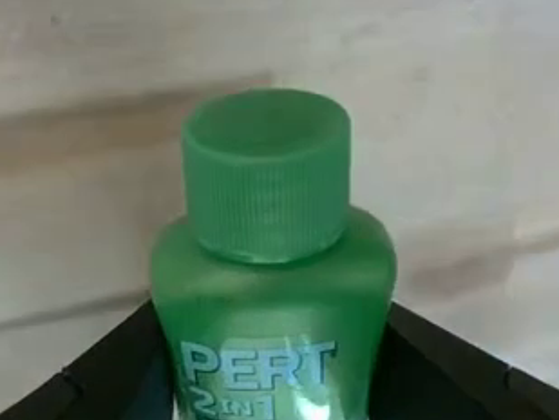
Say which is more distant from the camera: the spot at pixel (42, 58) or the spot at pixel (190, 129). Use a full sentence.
Between the spot at pixel (42, 58) and the spot at pixel (190, 129), the object deeper in the scene is the spot at pixel (42, 58).
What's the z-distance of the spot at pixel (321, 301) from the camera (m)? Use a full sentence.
The range from the camera to the spot at pixel (321, 301) is 0.083 m.
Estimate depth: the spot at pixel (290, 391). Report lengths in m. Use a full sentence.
The scene depth at the spot at pixel (290, 391) is 0.086 m.
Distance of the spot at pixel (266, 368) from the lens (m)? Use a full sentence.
As far as I can tell, the spot at pixel (266, 368) is 0.085 m from the camera.
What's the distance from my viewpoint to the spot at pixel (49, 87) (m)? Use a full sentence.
The spot at pixel (49, 87) is at a depth of 0.110 m.
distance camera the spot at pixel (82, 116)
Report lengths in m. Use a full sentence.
From the lens, the spot at pixel (82, 116) is about 0.114 m away.
